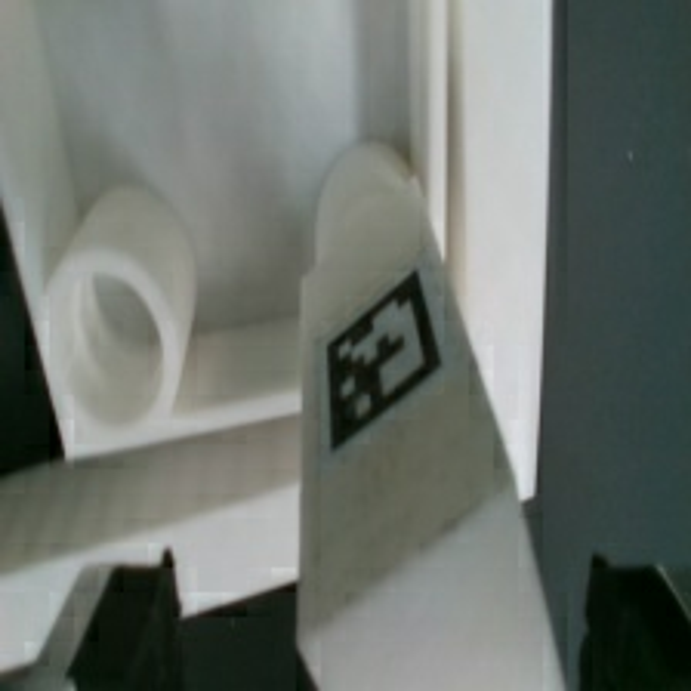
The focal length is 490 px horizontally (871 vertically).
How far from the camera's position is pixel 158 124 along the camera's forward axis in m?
0.14

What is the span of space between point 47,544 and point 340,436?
0.11m

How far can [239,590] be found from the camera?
146mm

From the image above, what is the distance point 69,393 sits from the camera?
0.13 metres

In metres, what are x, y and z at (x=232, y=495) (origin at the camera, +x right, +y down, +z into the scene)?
(-0.034, 0.025, 0.142)

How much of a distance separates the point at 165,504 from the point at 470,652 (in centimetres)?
10.3

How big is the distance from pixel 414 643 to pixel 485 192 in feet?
0.23

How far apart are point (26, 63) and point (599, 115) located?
0.525ft

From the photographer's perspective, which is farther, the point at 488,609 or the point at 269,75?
the point at 269,75

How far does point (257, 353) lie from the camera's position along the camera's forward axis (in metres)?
0.15

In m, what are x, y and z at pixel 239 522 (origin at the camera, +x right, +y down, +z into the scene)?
(-0.032, 0.030, 0.140)

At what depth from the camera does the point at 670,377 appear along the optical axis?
183mm

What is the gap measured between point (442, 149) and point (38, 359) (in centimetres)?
12.7

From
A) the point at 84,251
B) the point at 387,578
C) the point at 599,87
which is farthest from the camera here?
the point at 599,87

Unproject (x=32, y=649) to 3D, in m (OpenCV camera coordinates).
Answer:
(-0.095, 0.052, 0.145)

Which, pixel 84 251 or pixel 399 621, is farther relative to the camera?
pixel 84 251

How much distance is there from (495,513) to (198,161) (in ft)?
0.35

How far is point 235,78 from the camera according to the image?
0.14m

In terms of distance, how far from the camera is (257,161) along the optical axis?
142 mm

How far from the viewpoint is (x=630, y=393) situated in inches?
7.18

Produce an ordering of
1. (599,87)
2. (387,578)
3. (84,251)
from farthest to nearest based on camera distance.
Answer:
1. (599,87)
2. (84,251)
3. (387,578)

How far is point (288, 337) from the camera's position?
15.2cm

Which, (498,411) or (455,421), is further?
(498,411)
